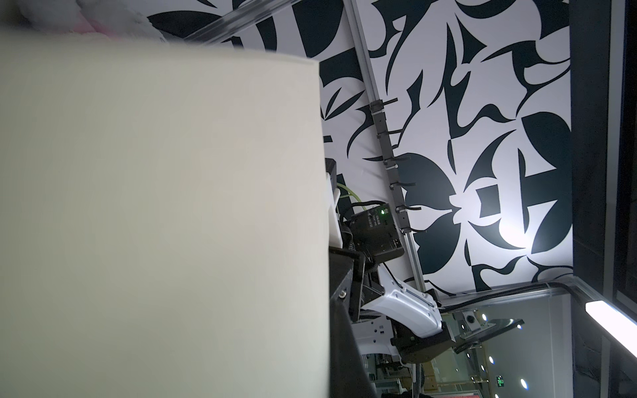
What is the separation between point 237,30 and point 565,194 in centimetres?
104.1

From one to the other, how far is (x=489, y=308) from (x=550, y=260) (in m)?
0.241

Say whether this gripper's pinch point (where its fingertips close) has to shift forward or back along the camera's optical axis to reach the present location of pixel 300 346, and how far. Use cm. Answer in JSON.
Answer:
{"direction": "back", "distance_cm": 2.9}

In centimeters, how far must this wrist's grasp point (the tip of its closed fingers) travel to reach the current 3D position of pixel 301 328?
3.0

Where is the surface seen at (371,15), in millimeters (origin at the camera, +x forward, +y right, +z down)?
(582, 122, -431)

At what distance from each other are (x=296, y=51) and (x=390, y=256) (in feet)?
1.937

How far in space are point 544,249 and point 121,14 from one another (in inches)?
44.91

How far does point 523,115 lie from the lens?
602 mm

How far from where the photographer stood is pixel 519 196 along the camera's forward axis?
0.666 m

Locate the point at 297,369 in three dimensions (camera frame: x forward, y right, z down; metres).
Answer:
(0.063, -0.008, 0.048)

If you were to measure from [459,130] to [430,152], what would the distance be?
9.2 cm

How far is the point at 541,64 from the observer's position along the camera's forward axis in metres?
0.563

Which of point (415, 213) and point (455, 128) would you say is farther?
point (415, 213)

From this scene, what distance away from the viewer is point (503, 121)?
613 mm

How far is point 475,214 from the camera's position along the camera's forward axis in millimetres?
700

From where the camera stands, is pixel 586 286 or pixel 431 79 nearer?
pixel 431 79

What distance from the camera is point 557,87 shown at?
1.879 feet

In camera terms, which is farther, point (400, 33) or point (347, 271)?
point (400, 33)

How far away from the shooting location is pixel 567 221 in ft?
2.183

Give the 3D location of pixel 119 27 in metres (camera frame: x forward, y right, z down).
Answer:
(0.318, -0.294, -0.220)

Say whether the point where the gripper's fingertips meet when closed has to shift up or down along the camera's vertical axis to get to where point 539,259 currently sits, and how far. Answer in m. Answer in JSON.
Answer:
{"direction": "down", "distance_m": 0.156}

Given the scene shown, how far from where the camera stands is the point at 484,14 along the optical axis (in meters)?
0.551

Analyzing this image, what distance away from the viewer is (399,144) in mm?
668

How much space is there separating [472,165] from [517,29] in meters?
0.327

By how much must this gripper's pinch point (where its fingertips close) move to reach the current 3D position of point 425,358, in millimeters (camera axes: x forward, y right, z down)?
(328, 192, 248)

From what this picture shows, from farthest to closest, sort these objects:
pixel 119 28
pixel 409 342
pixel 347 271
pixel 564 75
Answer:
pixel 564 75 > pixel 409 342 > pixel 119 28 > pixel 347 271

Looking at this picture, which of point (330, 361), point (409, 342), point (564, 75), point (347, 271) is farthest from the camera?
point (564, 75)
